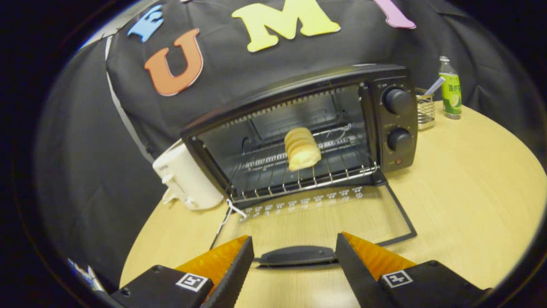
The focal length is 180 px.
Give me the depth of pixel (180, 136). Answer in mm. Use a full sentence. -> Pixel (180, 136) has a depth from the camera of 221 millimeters.
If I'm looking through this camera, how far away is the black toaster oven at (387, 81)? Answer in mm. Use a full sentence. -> Looking through the camera, the black toaster oven at (387, 81) is about 143 millimeters away.
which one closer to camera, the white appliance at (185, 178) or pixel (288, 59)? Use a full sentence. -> Checking the white appliance at (185, 178) against pixel (288, 59), the one with less depth is the white appliance at (185, 178).
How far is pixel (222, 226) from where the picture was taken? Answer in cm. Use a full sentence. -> The camera is separated from pixel (222, 226) by 27.2 centimeters.
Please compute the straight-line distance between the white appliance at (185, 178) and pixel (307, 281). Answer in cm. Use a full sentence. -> The estimated distance from pixel (307, 281) to the white appliance at (185, 178) is 26.6 centimeters.
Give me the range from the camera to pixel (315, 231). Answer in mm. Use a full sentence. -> From the viewpoint of this photo, pixel (315, 231) is 196 millimeters away.
